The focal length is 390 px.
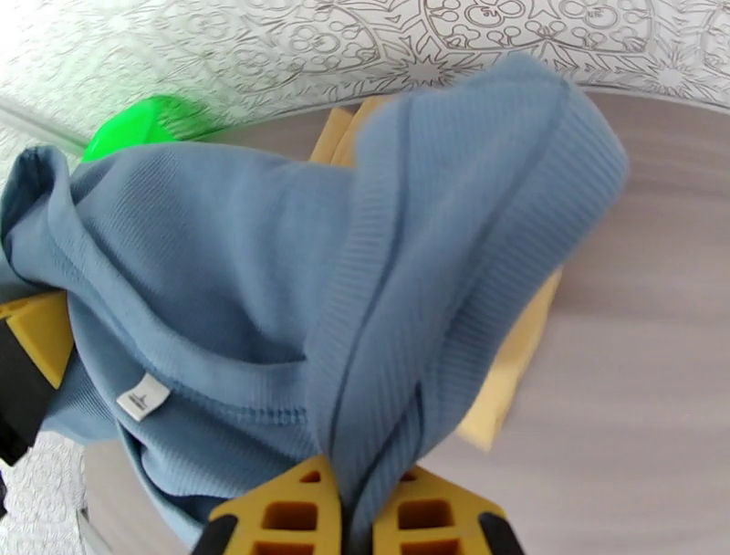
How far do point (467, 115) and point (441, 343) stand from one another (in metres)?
0.046

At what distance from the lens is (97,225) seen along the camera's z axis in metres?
0.112

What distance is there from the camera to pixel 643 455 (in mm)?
181

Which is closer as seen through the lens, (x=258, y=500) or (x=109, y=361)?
(x=258, y=500)

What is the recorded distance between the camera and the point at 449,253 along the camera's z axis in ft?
0.225

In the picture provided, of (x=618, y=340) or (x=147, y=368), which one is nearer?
(x=147, y=368)

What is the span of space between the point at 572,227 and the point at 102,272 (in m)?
0.139

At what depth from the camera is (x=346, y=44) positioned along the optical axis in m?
0.291

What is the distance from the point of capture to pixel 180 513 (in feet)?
0.378

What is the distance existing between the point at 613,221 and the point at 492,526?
0.246m

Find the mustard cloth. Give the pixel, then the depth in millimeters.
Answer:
(511,365), 210 millimeters

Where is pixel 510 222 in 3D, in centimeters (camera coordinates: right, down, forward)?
(2.8, -1.1, 6.8)

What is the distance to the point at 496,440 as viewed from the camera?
234 millimetres

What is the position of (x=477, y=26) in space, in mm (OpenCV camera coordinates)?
(91, -202, 241)

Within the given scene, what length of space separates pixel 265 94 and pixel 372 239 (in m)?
0.385

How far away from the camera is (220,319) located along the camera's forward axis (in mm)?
110

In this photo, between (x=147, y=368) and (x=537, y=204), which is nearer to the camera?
(x=537, y=204)

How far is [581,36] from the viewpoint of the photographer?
0.212 meters
